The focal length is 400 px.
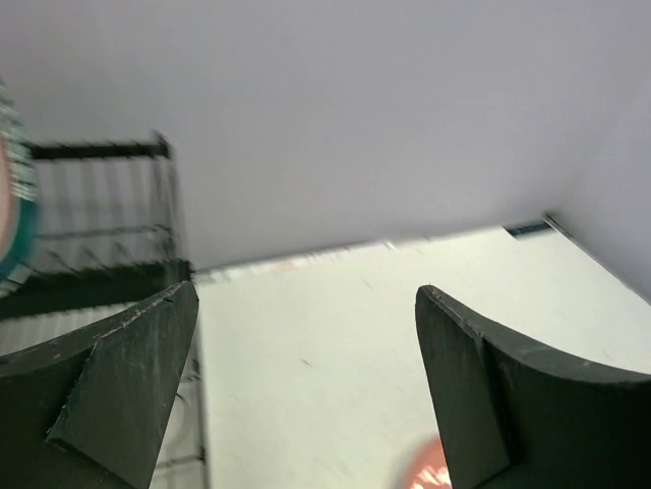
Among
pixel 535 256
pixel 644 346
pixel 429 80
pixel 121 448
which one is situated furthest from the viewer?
pixel 535 256

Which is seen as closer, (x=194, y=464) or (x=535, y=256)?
(x=194, y=464)

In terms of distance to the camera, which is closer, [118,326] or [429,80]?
[118,326]

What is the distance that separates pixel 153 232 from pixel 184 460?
29.6cm

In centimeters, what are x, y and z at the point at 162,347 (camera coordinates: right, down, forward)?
(-4.7, 3.0, 12.0)

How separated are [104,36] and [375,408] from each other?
0.50 m

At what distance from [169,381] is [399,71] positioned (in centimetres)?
50.1

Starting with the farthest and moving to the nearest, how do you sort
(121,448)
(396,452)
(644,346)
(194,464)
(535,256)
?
(535,256)
(644,346)
(396,452)
(194,464)
(121,448)

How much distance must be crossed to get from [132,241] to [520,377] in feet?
1.84

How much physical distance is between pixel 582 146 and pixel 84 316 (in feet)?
2.90

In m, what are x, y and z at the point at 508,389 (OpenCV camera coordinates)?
(0.036, 0.027, 0.076)

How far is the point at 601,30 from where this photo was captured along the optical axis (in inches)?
22.79

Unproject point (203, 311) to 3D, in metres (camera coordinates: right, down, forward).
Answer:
(-0.160, 0.088, 0.561)

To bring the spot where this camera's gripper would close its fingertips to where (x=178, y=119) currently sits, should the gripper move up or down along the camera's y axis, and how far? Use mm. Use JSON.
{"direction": "up", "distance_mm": 167}

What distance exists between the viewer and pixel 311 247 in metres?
0.69

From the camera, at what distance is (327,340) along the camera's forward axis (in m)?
0.55

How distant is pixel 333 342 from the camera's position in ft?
1.79

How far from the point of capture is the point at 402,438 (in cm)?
45.7

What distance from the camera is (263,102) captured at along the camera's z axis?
486 millimetres

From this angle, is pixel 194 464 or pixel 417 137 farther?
pixel 417 137

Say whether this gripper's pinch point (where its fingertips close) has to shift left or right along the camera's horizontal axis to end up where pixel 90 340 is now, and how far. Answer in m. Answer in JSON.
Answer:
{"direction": "left", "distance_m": 0.047}

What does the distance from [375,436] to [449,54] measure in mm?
488

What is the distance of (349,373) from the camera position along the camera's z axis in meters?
0.51

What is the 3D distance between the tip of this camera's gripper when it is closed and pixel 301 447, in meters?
0.35

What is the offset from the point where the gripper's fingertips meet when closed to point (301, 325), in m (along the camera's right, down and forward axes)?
(-0.018, 0.091, 0.412)

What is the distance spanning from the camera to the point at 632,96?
69.6 cm

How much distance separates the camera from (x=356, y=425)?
1.518 feet
